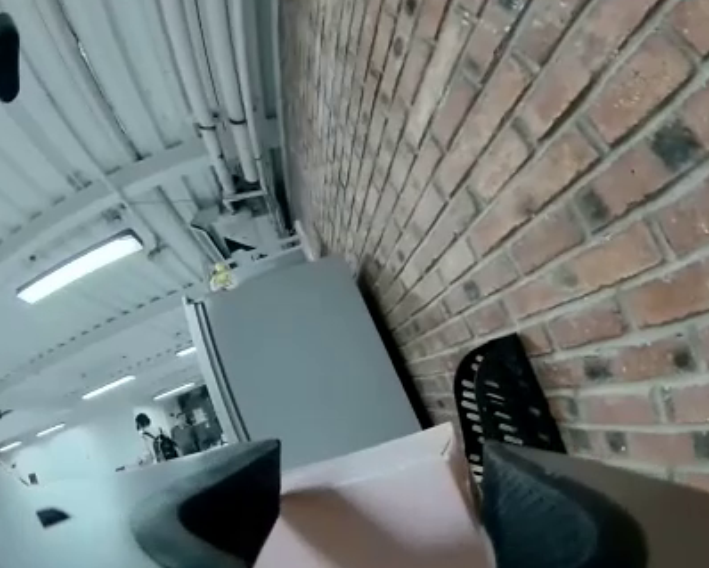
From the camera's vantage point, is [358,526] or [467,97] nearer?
[358,526]

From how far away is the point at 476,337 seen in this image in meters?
0.483

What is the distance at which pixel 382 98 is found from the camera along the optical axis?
510 millimetres

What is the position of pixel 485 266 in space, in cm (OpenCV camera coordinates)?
(21.0, -3.2, 40.7)

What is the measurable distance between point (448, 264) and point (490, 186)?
18.6 centimetres

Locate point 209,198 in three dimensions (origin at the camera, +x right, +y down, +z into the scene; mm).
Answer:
(-1237, -745, 2161)

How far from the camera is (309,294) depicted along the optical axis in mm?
859

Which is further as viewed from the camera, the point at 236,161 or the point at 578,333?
the point at 236,161

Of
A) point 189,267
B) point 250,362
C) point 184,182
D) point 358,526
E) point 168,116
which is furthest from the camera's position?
point 189,267

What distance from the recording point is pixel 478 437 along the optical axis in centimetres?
38.1

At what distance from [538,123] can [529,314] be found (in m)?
0.251

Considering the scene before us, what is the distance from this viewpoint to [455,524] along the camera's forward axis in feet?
0.202

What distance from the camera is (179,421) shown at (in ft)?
11.912

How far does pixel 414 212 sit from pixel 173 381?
4745mm

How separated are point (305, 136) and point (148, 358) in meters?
4.555

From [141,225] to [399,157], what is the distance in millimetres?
2147

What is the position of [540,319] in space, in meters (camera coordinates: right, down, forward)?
(0.261, 0.045, 0.325)

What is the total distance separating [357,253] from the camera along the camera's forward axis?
1.007 metres

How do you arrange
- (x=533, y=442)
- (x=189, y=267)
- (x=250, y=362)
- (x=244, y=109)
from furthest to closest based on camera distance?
1. (x=189, y=267)
2. (x=244, y=109)
3. (x=250, y=362)
4. (x=533, y=442)

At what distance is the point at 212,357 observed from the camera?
0.740 metres

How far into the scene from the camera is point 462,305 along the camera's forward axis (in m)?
0.497

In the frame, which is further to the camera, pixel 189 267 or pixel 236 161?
pixel 189 267

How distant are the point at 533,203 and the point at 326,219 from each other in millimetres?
1045
